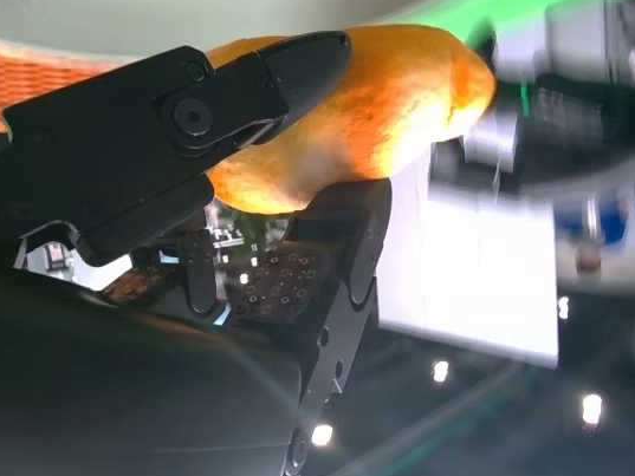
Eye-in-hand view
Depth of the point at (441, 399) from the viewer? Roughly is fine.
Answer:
Its depth is about 4.10 m.
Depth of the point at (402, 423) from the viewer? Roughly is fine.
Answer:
Its depth is about 3.86 m.
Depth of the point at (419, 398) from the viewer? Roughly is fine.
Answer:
Its depth is about 4.10 m.
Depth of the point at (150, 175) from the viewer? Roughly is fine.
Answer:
Its depth is about 0.08 m.
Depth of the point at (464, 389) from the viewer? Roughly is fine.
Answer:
Its depth is about 4.21 m.
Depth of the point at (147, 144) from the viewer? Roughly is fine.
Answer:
Its depth is about 0.07 m.
